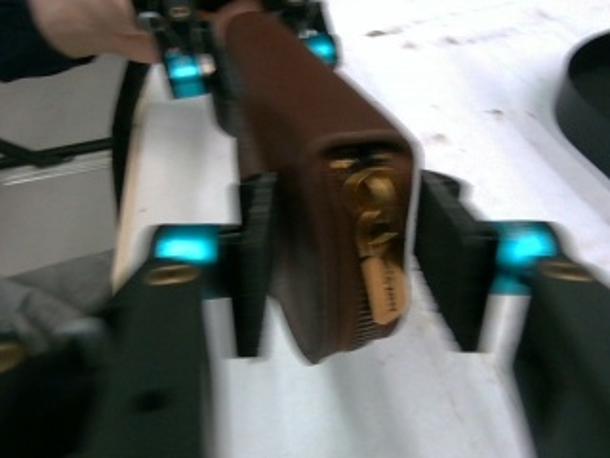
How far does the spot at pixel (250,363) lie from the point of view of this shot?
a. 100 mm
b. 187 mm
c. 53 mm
b

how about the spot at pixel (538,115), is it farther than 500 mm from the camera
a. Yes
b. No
b

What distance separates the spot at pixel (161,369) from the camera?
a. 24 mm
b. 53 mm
b

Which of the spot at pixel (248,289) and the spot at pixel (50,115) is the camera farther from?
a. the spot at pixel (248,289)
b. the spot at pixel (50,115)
b

